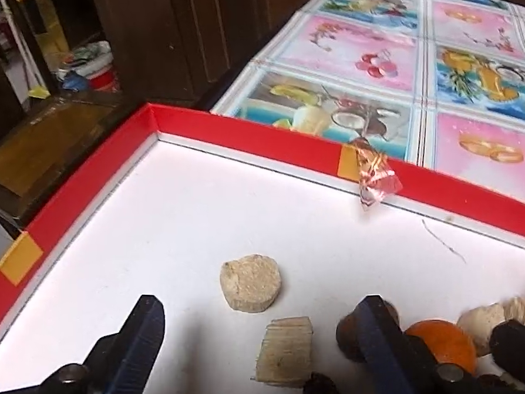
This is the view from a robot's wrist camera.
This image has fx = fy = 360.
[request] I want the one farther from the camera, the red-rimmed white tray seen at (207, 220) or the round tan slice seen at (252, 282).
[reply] Farther: the red-rimmed white tray
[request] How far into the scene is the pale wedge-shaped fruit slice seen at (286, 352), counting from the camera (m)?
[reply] Maybe 0.115 m.
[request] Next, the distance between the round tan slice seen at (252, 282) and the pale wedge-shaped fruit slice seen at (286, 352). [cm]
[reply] It comes to 3.9 cm.
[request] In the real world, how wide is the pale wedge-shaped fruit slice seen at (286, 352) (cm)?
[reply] 1.8 cm or so.
